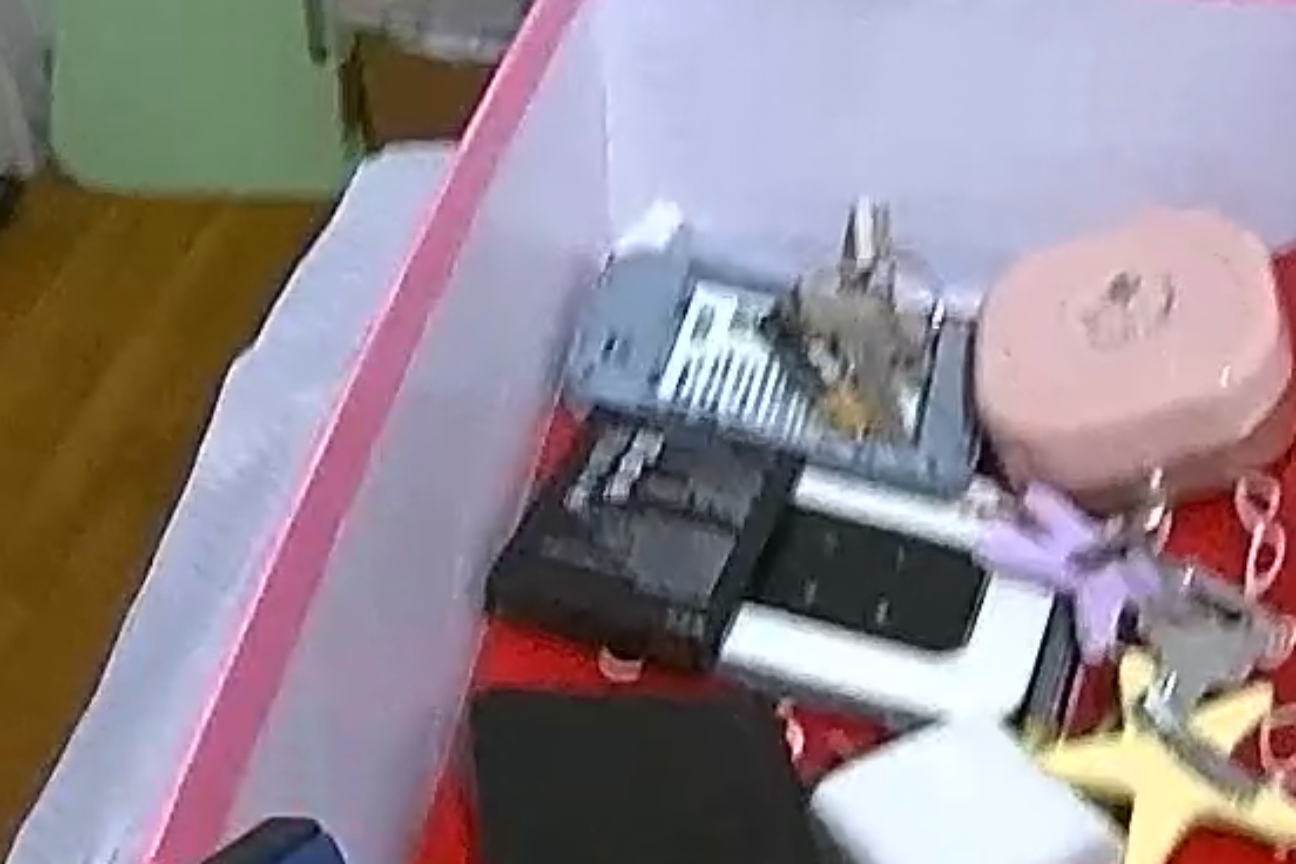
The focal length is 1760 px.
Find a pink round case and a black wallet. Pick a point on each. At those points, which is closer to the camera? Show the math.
Pink round case: at (1135, 381), depth: about 38.8 cm
Black wallet: at (644, 827), depth: about 30.8 cm
Depths: 30.8 < 38.8
Answer: black wallet
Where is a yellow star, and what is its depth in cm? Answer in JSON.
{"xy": [1175, 778], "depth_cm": 32.9}
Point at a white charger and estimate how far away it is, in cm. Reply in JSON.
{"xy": [961, 851], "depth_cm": 30.5}
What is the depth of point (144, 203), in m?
1.78
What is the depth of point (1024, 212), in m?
0.45
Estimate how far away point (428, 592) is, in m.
0.31
